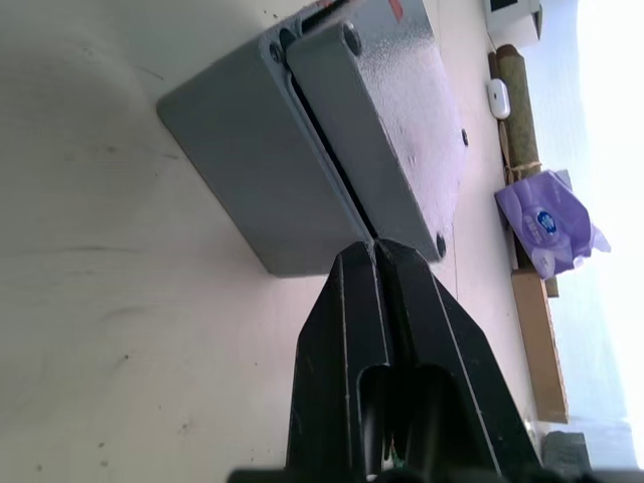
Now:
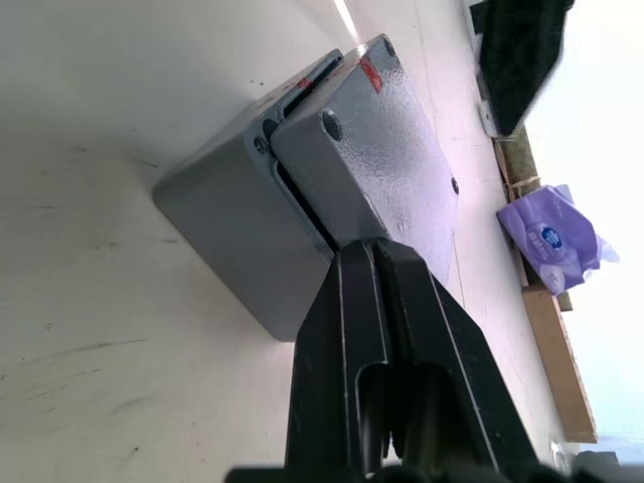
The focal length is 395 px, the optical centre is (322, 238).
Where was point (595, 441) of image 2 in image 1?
[566, 421]
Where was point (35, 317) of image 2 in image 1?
[29, 208]
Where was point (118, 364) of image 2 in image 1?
[111, 271]
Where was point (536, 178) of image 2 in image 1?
[537, 164]
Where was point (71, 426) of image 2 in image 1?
[62, 323]
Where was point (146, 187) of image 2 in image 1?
[150, 98]
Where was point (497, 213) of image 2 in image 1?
[495, 194]
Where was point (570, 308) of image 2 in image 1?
[556, 294]
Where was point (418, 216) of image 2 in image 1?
[426, 158]
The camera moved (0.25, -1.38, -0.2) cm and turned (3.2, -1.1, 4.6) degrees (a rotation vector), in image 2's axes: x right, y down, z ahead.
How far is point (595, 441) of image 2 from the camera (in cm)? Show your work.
Match in image 1: (566, 421)
Lens distortion: small
Corrected for the turn = (566, 421) rotated by (-3.2, 1.1, -4.6) degrees = (599, 430)
Shift in y = 430 − 441 = -11 px
Pixels from centre = 430 − 238 = 192 px
Depth = (focal length × move down − pixels from centre × move ahead) / shift = (395 × (-1.38) − 192 × (-0.2)) / (-11) = (-545.1 − (-38.4)) / (-11) = -506.7 / (-11) = 46.1 cm
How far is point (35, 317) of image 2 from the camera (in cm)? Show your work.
Match in image 1: (29, 208)
Lens distortion: small
Corrected for the turn = (29, 208) rotated by (-3.2, 1.1, -4.6) degrees = (40, 253)
Shift in y = 253 − 317 = -64 px
Pixels from centre = 253 − 238 = 15 px
Depth = (focal length × move down − pixels from centre × move ahead) / shift = (395 × (-1.38) − 15 × (-0.2)) / (-64) = (-545.1 − (-3)) / (-64) = -542.1 / (-64) = 8.5 cm
